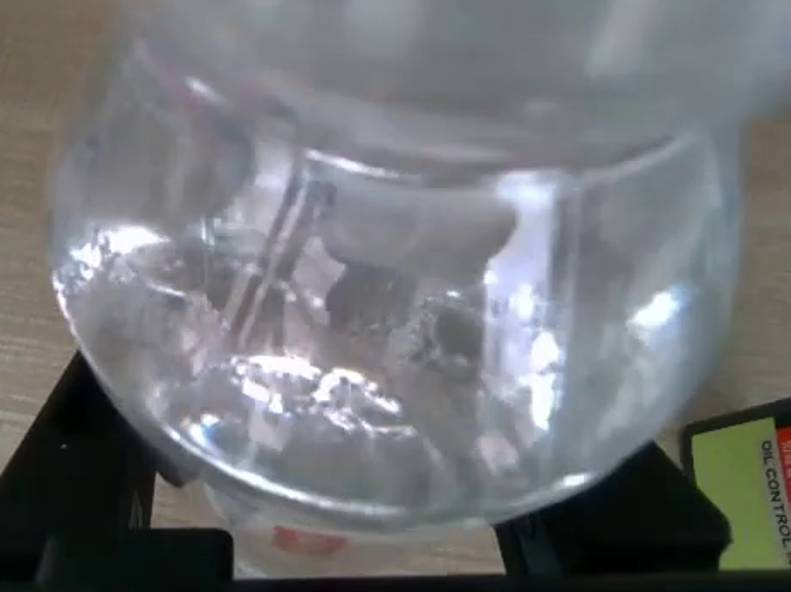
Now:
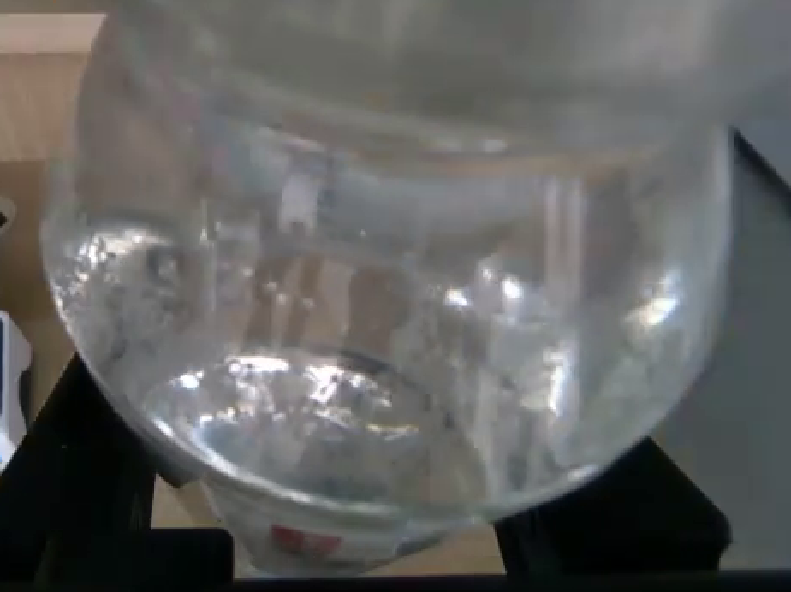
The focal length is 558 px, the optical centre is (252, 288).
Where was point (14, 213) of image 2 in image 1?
out of view
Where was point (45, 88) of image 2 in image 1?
out of view
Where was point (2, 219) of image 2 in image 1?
out of view
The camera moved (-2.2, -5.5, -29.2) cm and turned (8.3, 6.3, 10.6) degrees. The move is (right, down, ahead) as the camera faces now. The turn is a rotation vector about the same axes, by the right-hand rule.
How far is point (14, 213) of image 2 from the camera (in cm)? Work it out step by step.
In image 1: out of view, so can't triangulate
Depth by eye ≈ 59.1 cm
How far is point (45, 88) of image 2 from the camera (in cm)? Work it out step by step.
In image 1: out of view, so can't triangulate
Depth by eye ≈ 53.8 cm
